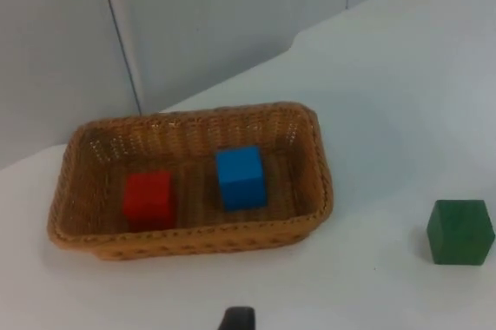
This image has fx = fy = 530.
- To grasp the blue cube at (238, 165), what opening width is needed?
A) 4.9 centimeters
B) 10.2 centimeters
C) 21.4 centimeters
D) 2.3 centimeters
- A) 4.9 centimeters
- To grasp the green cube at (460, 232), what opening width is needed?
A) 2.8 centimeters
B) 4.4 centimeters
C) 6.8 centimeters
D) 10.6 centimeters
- C) 6.8 centimeters
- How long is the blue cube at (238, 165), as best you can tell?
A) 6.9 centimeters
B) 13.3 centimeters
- A) 6.9 centimeters
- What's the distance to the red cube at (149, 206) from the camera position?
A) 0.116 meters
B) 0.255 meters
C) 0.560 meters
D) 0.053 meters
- C) 0.560 meters
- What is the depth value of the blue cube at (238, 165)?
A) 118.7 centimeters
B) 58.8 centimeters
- B) 58.8 centimeters
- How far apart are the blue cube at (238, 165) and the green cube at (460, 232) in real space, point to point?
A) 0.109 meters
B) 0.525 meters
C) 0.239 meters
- C) 0.239 meters
